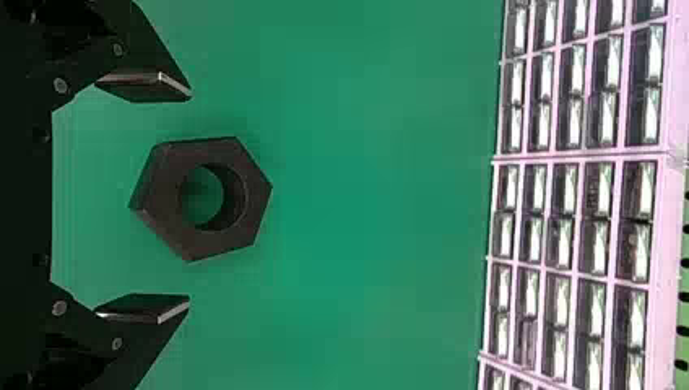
The span of the nut seen at <228, 233> from edge to edge is 10 centimetres.
Seen from the camera, the nut seen at <228, 233> lies at a depth of 26 centimetres.
